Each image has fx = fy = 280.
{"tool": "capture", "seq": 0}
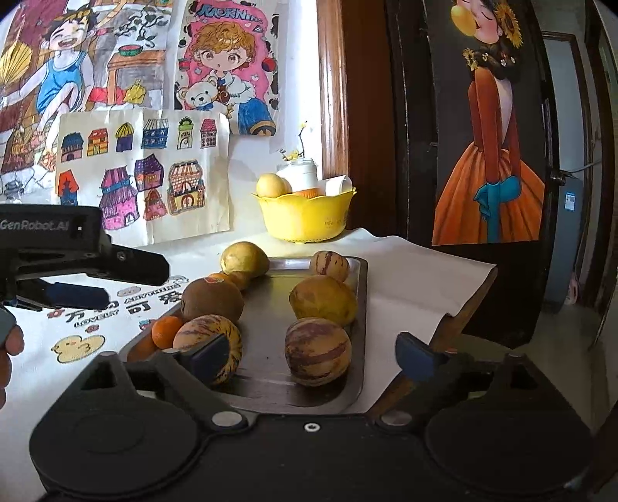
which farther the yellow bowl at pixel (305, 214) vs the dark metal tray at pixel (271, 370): the yellow bowl
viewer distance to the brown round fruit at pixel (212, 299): 25.6 centimetres
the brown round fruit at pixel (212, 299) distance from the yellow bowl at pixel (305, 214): 30.7 centimetres
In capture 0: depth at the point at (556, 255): 117.8 centimetres
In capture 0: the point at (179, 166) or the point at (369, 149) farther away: the point at (369, 149)
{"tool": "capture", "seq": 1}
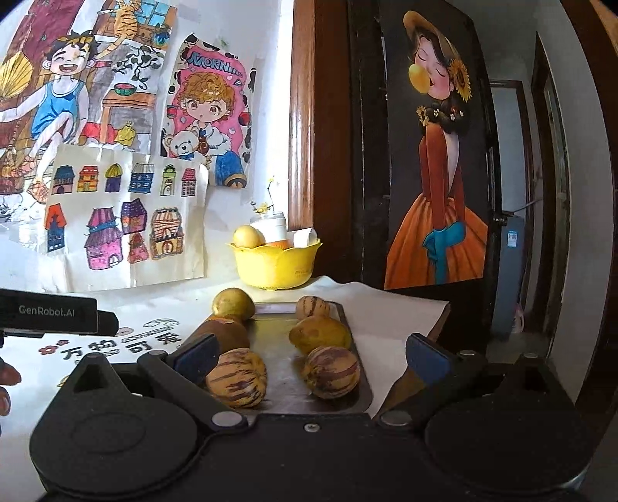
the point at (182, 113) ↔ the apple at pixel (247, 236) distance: 32.1 centimetres
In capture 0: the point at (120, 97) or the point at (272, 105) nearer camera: the point at (120, 97)
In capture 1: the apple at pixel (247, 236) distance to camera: 57.1 centimetres
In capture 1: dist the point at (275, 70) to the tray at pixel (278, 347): 77.8 centimetres
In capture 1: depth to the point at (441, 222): 103.3 centimetres
